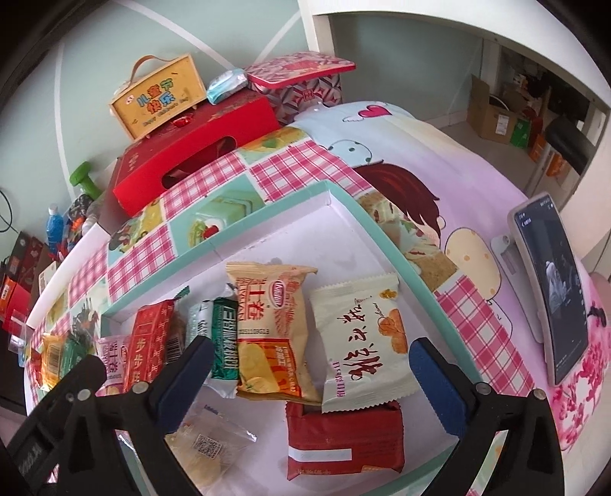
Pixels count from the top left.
Operator: Depth order question: does the spot at <285, 242> come after the spot at <277, 423> going away from the camera?
(a) Yes (b) No
Robot: a
Operator: Could you estimate how far the spot at <294, 81> is from the camera?
(a) 0.097 metres (b) 0.178 metres (c) 0.602 metres (d) 0.327 metres
Robot: d
Operator: 0.1 metres: is the spot at <312, 314> farther than that from the camera?
(a) No (b) Yes
Robot: b
Operator: What distance separates the spot at <239, 338> from the spot at <356, 425>?
(a) 0.129 metres (b) 0.088 metres
Robot: b
Operator: Estimate how far from the lens the spot at <349, 293> is.
(a) 0.328 metres (b) 1.331 metres (c) 0.163 metres (d) 0.661 metres
Robot: c
Operator: Give the depth of the spot at <239, 338> relative to the camera.
(a) 0.074 metres (b) 0.136 metres (c) 0.248 metres (d) 0.041 metres
Robot: b
